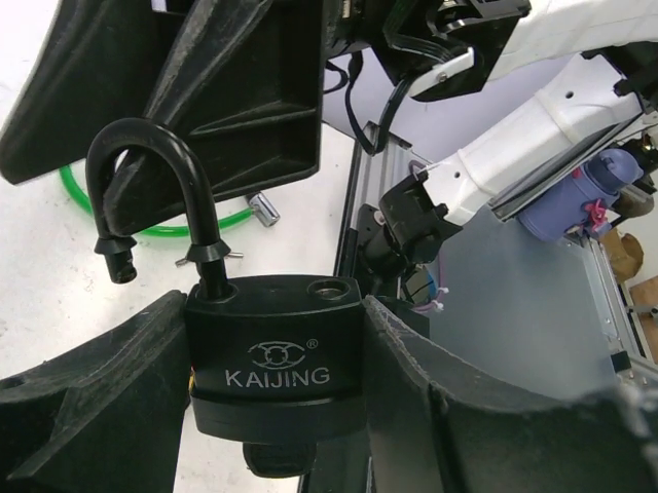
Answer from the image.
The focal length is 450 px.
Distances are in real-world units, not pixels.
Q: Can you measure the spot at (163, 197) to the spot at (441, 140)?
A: Around 738 millimeters, point to point.
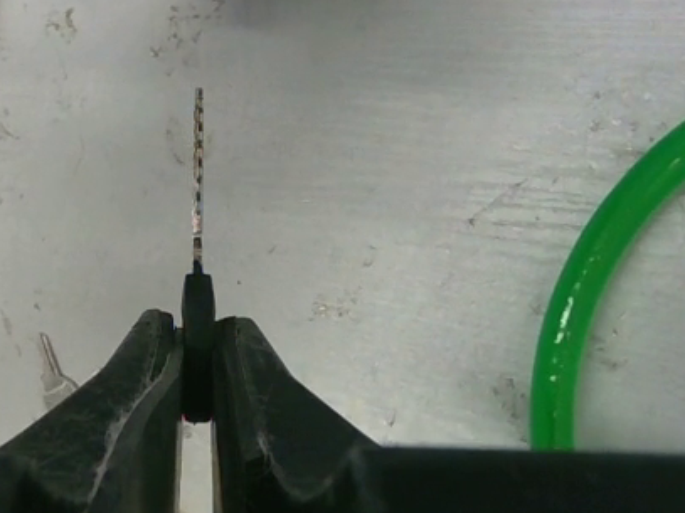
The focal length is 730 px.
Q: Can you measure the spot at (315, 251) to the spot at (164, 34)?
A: Around 114 millimeters, point to point.
